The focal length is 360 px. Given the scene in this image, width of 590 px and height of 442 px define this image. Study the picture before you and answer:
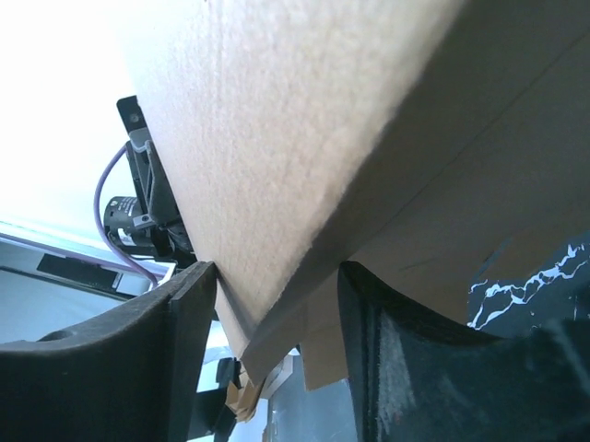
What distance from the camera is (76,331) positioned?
76mm

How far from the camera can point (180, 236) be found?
391 mm

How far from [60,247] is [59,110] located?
0.962ft

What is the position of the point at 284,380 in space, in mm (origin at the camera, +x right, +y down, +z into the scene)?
(-29, 408, 942)

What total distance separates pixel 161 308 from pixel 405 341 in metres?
0.068

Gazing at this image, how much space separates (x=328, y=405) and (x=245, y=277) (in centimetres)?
64.9

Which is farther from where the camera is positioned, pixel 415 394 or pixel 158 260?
pixel 158 260

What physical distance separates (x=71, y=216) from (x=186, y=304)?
0.808 m

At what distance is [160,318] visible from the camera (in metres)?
0.101

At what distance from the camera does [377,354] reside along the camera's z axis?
8.9 centimetres

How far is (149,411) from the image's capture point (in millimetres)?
95

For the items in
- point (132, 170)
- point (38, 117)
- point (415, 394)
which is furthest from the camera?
point (38, 117)

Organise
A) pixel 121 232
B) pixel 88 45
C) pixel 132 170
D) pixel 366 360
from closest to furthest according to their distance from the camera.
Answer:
pixel 366 360 → pixel 132 170 → pixel 121 232 → pixel 88 45

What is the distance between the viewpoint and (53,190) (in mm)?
737

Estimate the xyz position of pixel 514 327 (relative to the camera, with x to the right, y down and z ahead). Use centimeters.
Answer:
(22.7, 10.6, 37.1)

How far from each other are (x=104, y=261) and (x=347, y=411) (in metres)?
0.591

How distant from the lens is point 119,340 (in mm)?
78

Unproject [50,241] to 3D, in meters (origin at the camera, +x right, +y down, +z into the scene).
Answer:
(-0.518, 0.037, 0.758)

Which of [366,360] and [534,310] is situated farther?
[534,310]

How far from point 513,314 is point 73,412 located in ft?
1.370

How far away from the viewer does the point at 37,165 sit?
0.698 metres

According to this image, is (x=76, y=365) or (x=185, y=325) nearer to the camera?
(x=76, y=365)

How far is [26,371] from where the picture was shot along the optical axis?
5.2 centimetres
